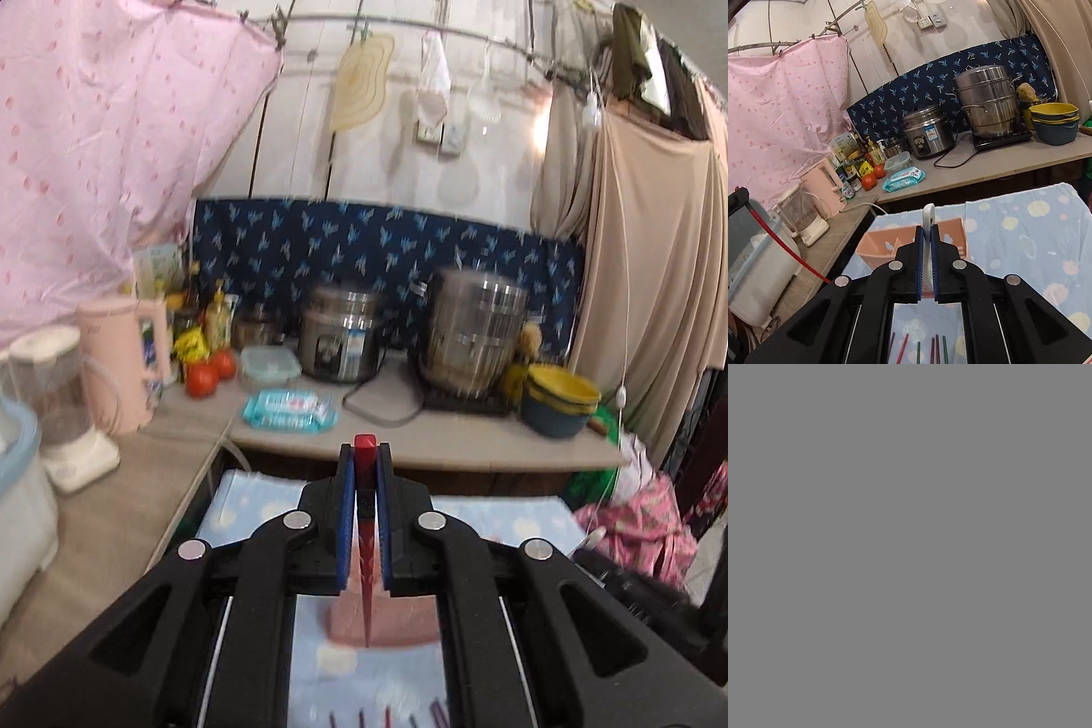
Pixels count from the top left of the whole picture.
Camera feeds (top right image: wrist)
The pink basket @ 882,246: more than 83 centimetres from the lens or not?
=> no
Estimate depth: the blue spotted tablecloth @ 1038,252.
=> Approximately 25.9 centimetres.
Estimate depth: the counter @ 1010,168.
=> Maybe 52.8 centimetres.
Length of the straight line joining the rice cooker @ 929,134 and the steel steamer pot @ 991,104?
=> approx 34.8 centimetres
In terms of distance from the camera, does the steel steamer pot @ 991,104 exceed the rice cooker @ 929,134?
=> no
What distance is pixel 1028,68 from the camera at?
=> It's roughly 66.9 centimetres from the lens.
